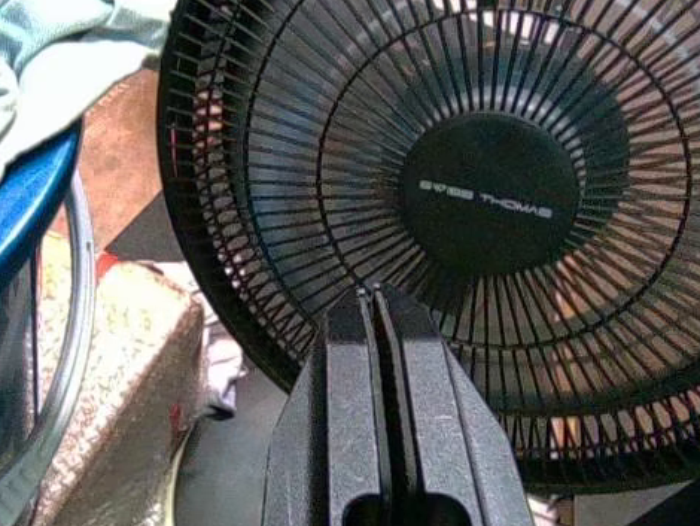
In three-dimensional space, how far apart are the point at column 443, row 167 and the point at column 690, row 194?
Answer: 10.0 cm.
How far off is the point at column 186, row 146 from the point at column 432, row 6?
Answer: 14.4 cm.
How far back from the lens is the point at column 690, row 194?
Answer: 25.5 cm.
